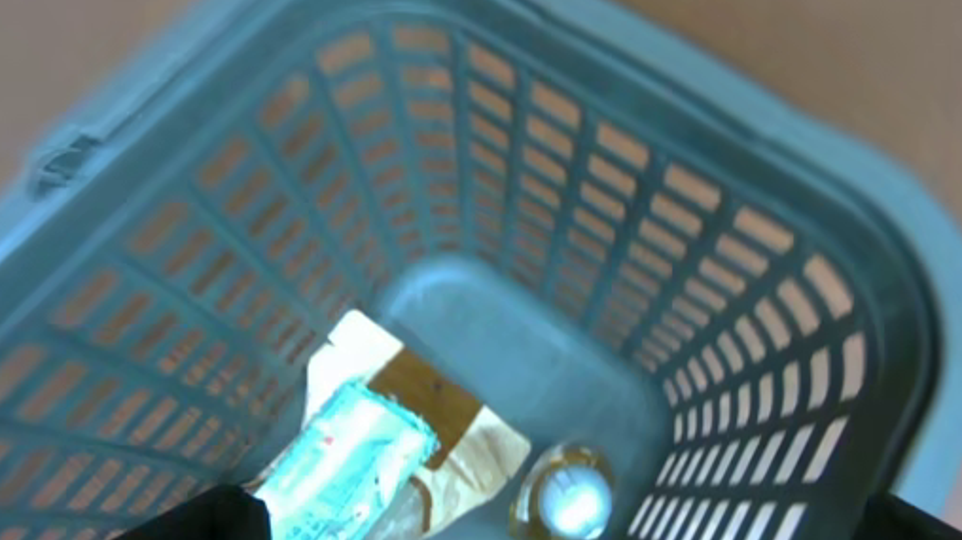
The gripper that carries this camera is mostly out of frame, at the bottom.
Measured left/right from the fingertips, the basket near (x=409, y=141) sits 7.7 cm left.
The depth at the basket is 33.4 cm.
